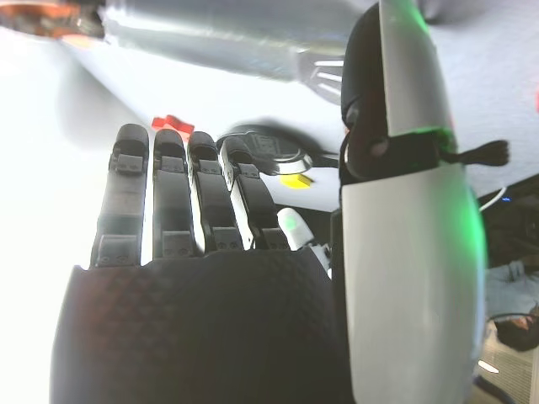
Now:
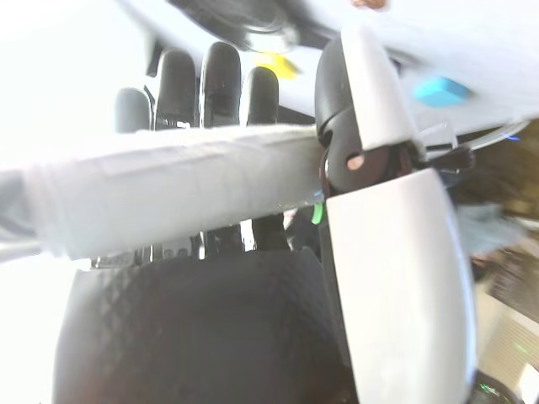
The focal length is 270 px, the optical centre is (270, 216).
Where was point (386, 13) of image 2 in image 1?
hidden
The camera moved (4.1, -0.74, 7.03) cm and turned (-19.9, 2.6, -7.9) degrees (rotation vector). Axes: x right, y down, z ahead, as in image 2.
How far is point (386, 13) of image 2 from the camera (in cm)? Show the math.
In image 1: hidden, so can't triangulate
Depth by eye: about 24.5 cm
